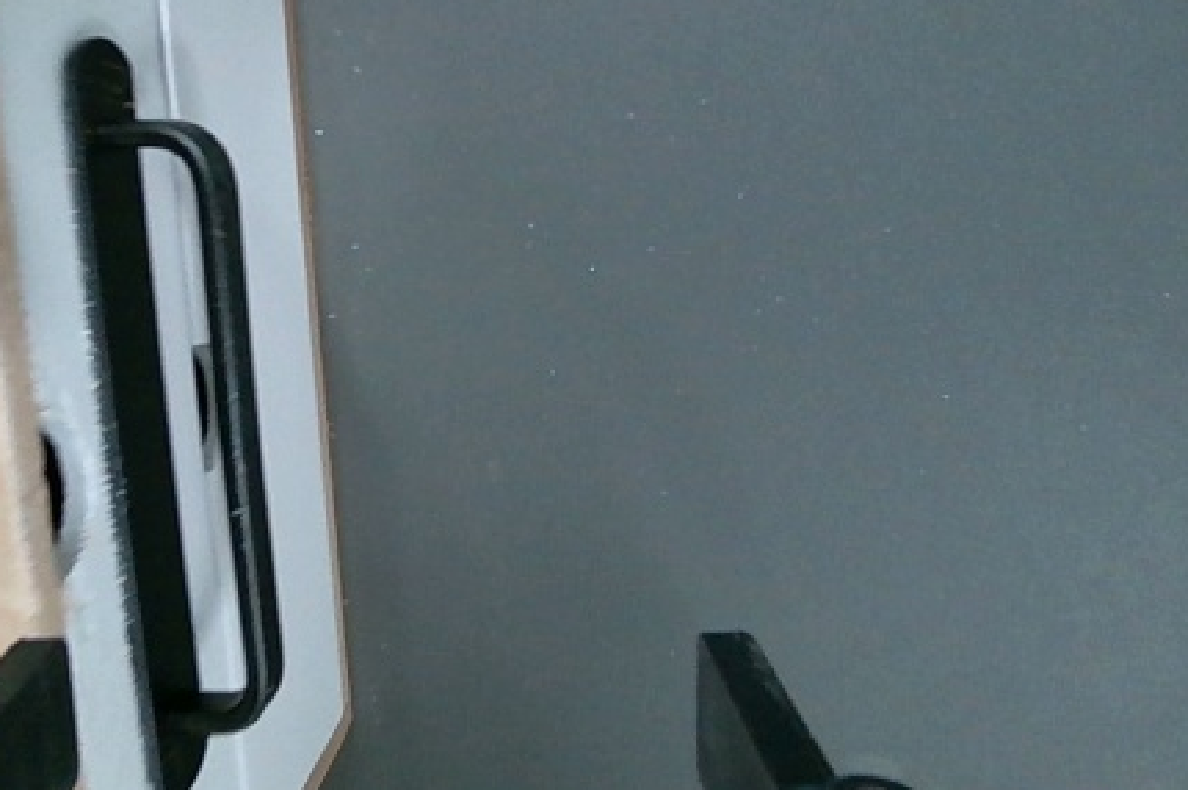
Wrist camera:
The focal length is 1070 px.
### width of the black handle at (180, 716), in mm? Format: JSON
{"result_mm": 36}

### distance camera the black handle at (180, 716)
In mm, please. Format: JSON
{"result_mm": 292}

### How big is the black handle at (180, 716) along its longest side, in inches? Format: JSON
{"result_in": 6.5}

